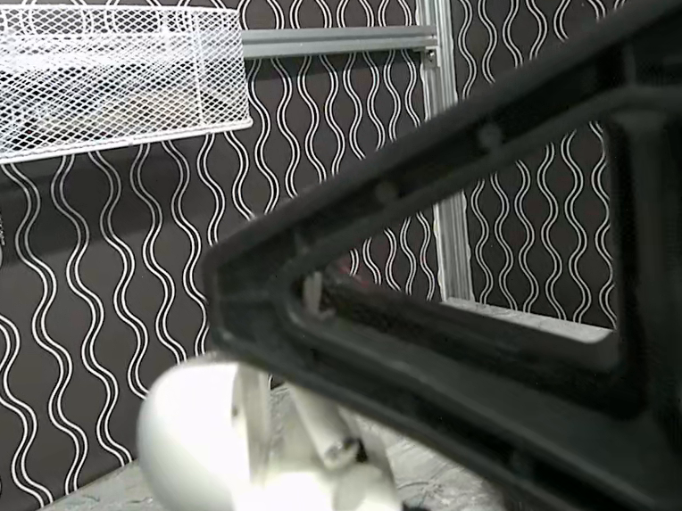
Can you measure the spot at pixel (253, 70) to the spot at pixel (397, 148)? Give it in millimeters.
=> 712 mm
How much distance lies between the spot at pixel (295, 131) and the spot at pixel (13, 427), point to point? Give it in millimeters.
=> 452 mm
How far back from the lens is the spot at pixel (397, 148)? Give it in millimeters.
=> 73 mm
For this image, determine the depth of the spot at pixel (97, 347). Give it in millimeters.
=> 640 mm
I need to know which is nearer the camera, the spot at pixel (13, 427) or the spot at pixel (295, 131).
=> the spot at pixel (13, 427)
Seen from the camera, which is farther off, the spot at pixel (33, 332) or the spot at pixel (308, 342)?
=> the spot at pixel (33, 332)
So how far away from us is the spot at pixel (253, 70) in this picture? Give it in millimeters.
=> 743 mm
